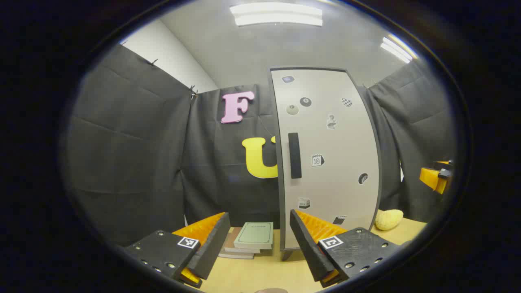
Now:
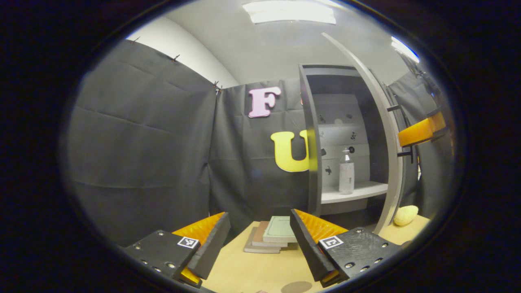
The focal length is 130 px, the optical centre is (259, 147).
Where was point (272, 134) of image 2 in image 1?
[243, 140]
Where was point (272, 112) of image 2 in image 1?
[245, 117]
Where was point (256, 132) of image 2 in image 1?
[228, 138]
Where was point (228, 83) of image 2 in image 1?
[204, 88]
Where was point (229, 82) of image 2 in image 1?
[206, 86]
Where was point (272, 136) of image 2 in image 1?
[243, 142]
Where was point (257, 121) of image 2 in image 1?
[229, 126]
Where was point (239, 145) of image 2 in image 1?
[211, 151]
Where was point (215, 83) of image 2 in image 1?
[191, 87]
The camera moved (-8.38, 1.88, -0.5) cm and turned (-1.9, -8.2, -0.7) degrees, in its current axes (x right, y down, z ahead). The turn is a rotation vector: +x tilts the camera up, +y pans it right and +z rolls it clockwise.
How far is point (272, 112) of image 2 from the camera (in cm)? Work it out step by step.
In image 1: (245, 117)
Lens distortion: too large to triangulate
Depth by eye ≈ 106.6 cm
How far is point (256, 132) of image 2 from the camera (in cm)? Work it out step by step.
In image 1: (228, 138)
Lens distortion: small
With the camera's turn undone = (228, 138) rotated by (1.9, 8.2, 0.7) degrees = (247, 134)
Disparity in x = 247 − 256 = -9 px, too small to triangulate
Depth by eye ≈ 105.1 cm
